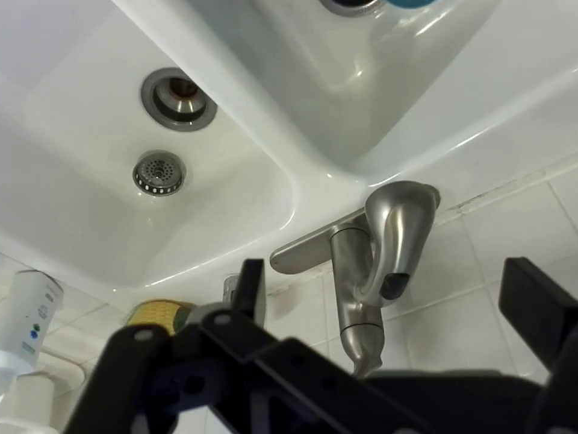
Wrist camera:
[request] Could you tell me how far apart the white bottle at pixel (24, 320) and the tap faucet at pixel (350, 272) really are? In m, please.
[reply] 0.451
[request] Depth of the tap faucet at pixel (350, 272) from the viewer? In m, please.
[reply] 0.531
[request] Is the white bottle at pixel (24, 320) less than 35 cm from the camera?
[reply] no
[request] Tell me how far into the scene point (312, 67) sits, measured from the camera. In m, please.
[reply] 0.633
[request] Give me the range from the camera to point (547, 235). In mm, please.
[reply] 499
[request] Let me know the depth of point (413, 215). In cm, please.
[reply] 31.3
